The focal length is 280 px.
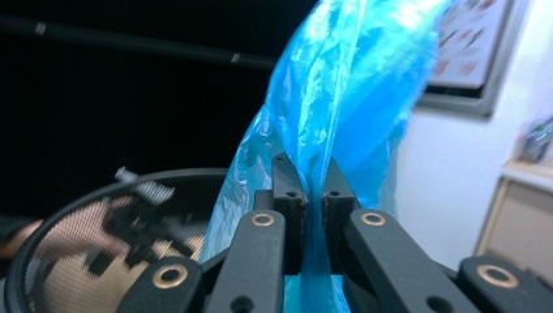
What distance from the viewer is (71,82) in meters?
1.153

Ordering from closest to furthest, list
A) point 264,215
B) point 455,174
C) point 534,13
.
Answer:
point 264,215, point 534,13, point 455,174

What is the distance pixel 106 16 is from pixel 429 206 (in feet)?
5.827

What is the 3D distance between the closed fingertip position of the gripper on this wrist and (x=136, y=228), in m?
0.373

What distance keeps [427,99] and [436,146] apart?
25.3 cm

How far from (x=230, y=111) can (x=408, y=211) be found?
3.846ft

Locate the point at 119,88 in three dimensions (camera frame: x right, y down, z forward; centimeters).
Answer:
(-68.1, -29.7, 122.9)

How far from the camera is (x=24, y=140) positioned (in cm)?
115.1

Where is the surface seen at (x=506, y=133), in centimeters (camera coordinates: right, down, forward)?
(99.8, -9.7, 121.5)

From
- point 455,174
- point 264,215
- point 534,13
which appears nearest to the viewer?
point 264,215

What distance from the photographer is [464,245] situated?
4.539ft

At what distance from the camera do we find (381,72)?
0.109 metres

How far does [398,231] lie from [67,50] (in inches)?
55.84

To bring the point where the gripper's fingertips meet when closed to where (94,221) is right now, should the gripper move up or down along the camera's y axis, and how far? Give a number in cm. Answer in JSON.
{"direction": "down", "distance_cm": 7.9}

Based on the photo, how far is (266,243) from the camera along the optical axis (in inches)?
2.40

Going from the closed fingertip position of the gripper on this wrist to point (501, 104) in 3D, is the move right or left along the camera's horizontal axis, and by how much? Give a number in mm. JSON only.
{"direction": "right", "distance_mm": 974}

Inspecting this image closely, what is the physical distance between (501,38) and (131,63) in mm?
1577

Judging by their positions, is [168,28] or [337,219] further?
[168,28]

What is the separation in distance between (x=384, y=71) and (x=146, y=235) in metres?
0.409

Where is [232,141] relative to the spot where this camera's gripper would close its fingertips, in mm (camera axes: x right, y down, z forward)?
(-247, -88, 1464)

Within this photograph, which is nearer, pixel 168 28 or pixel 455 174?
pixel 168 28

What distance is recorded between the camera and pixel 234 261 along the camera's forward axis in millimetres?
55

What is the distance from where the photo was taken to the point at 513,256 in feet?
4.046

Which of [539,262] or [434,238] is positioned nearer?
[539,262]

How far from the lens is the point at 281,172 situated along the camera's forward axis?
93 millimetres

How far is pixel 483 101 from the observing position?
4.142ft

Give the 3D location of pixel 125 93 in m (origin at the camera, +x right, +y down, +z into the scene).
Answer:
(-0.663, -0.279, 1.249)
